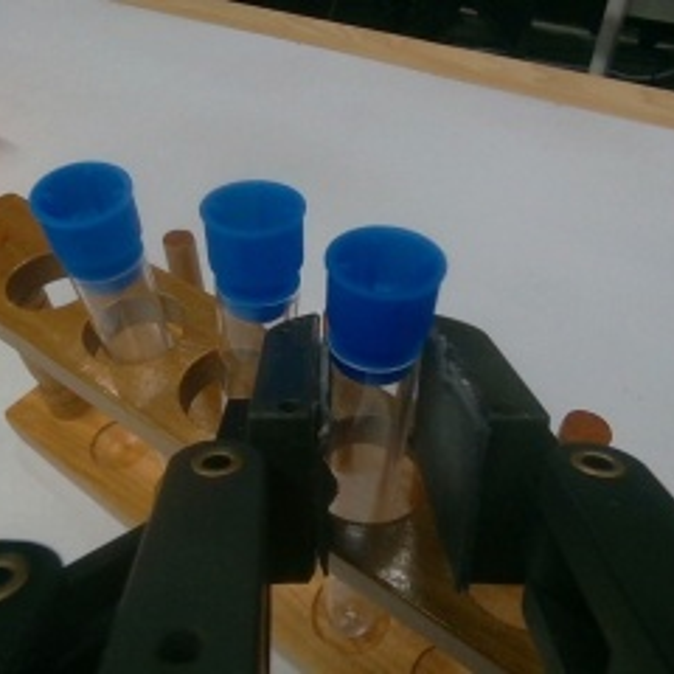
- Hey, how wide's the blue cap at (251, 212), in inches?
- 0.5 inches
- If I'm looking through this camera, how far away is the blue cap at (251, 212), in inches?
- 3.2 inches
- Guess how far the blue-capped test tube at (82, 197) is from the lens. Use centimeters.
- 10.2 centimeters
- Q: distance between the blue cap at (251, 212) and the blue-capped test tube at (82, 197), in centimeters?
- 3.7 centimeters
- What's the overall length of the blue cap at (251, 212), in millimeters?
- 19 millimeters
